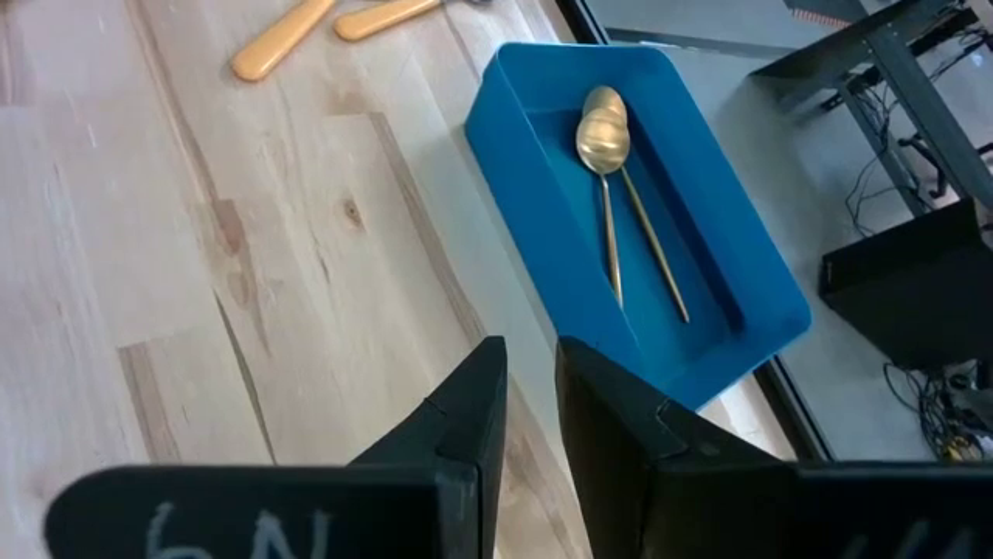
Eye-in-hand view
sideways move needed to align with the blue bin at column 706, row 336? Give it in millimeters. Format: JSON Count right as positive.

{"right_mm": 161}

